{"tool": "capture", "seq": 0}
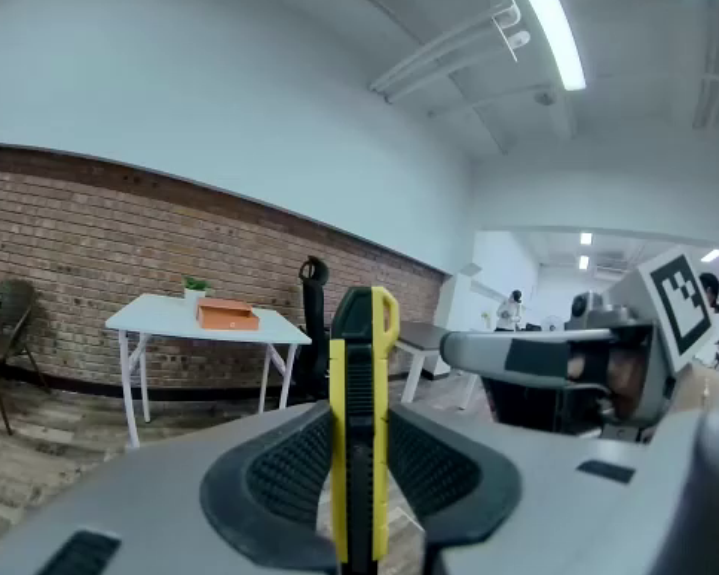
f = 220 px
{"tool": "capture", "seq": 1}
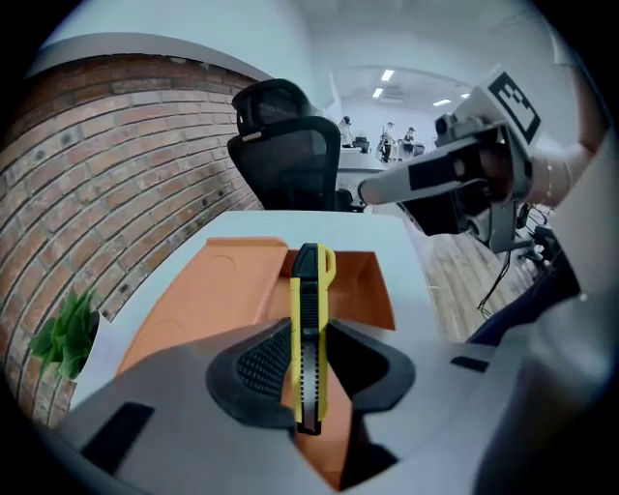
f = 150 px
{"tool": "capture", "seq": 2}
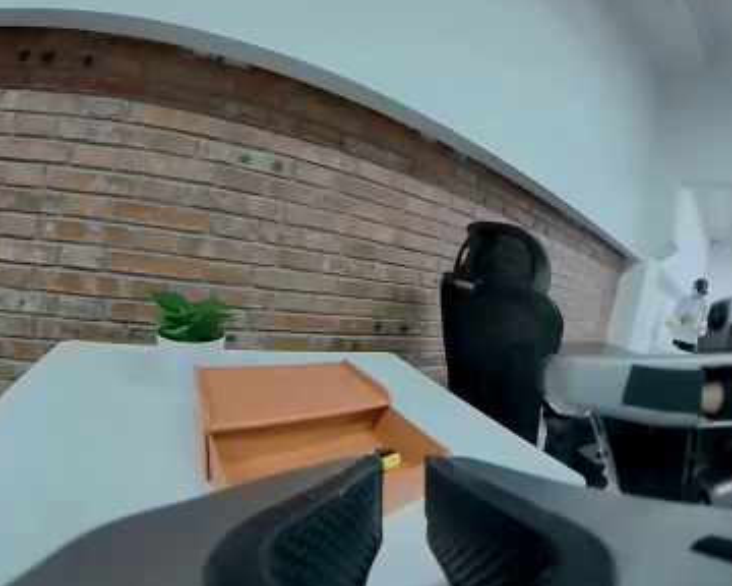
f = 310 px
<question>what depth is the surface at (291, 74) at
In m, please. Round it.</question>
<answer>About 0.7 m.</answer>
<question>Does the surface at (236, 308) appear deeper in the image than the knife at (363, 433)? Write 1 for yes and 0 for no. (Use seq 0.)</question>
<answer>1</answer>
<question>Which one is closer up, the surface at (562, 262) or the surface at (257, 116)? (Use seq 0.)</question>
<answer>Going with the surface at (257, 116).</answer>
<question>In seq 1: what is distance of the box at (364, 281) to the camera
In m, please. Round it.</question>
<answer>Close to 0.2 m.</answer>
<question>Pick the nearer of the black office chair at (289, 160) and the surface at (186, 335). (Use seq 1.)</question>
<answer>The surface at (186, 335) is nearer.</answer>
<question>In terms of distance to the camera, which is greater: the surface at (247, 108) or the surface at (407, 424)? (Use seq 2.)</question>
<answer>The surface at (247, 108) is more distant.</answer>
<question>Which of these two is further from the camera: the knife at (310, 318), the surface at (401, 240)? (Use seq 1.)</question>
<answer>The surface at (401, 240) is the farther one.</answer>
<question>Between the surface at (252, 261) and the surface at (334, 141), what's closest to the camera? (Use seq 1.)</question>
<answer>The surface at (252, 261) is closest.</answer>
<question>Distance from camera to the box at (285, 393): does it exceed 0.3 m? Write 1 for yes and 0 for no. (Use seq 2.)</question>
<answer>1</answer>
